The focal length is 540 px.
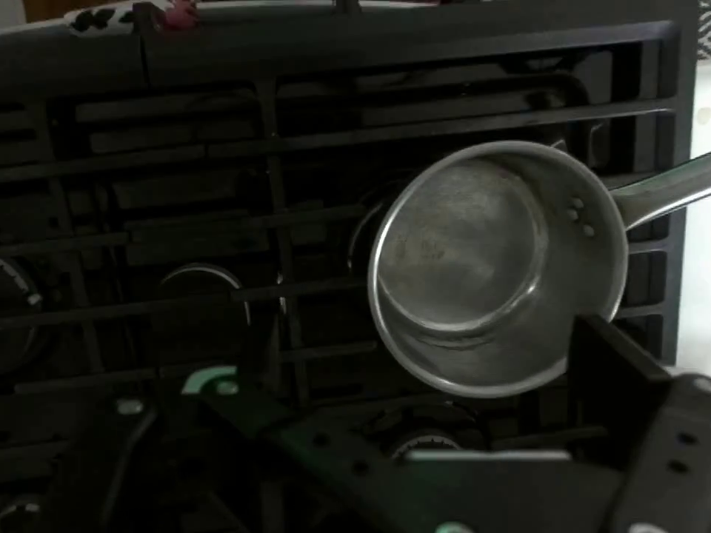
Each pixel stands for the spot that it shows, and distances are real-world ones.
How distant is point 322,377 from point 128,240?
0.18 metres

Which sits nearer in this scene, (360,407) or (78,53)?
(78,53)

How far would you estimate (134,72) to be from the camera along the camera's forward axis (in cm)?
35.0

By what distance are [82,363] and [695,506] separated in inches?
16.24

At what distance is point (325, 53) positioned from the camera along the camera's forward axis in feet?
1.19

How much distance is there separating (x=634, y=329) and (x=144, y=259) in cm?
39.2

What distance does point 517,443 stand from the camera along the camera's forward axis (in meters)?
0.49

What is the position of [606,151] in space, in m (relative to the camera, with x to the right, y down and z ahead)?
(0.195, -0.090, 0.439)

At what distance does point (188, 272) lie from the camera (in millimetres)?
414

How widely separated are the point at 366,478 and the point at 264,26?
347 mm

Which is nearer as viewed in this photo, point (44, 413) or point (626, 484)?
point (626, 484)

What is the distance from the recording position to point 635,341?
0.46m

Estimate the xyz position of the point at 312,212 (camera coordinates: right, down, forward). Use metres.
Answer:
(-0.030, -0.038, 0.379)

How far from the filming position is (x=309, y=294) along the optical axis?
1.292 feet

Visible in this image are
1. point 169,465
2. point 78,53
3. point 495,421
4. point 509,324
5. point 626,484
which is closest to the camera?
point 626,484

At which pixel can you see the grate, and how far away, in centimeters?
(277, 177), 37.3 centimeters

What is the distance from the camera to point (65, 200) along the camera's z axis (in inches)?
14.24

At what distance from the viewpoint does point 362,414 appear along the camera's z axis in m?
0.45
